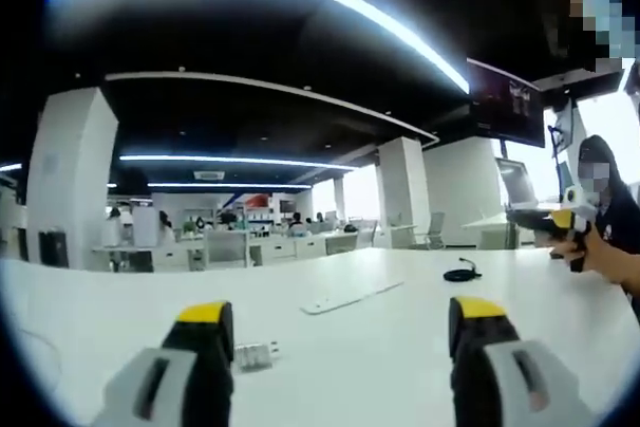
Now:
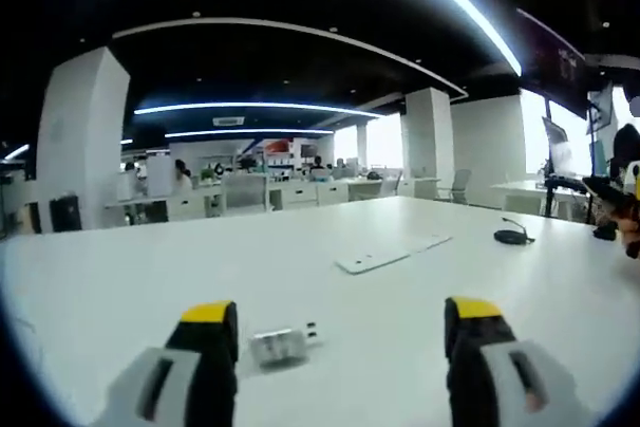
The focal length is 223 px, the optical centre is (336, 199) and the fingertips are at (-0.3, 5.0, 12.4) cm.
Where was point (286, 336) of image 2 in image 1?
[255, 348]
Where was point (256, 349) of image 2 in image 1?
[237, 356]
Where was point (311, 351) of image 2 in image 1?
[274, 362]
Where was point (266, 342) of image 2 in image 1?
[243, 352]
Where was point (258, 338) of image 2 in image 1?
[237, 349]
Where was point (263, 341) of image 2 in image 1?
[241, 351]
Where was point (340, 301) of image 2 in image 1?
[300, 332]
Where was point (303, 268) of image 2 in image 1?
[275, 311]
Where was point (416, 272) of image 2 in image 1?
[370, 311]
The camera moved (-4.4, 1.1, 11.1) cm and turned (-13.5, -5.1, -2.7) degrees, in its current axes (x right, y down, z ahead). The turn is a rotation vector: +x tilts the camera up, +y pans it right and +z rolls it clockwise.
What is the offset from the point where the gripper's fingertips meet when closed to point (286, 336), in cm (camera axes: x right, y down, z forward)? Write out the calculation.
Same point in image 1: (255, 348)
Lens distortion: too large to triangulate
Depth by eye ≈ 15.4 cm
Right of the camera ≈ -4.2 cm
Down from the camera ≈ 11.3 cm
From the fingertips = (right, down, depth) − fingertips = (-4.2, 11.3, 15.4) − (-0.3, 5.0, 12.4) = (-3.9, 6.3, 3.0) cm
Would closing now pinch that exact spot? no
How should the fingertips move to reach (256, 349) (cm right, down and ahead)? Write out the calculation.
Same point in image 1: (237, 356)
Lens distortion: too large to triangulate
Depth by eye ≈ 14.3 cm
Right of the camera ≈ -6.6 cm
Down from the camera ≈ 12.3 cm
From the fingertips = (right, down, depth) − fingertips = (-6.6, 12.3, 14.3) − (-0.3, 5.0, 12.4) = (-6.3, 7.3, 1.9) cm
Would closing now pinch that exact spot? no
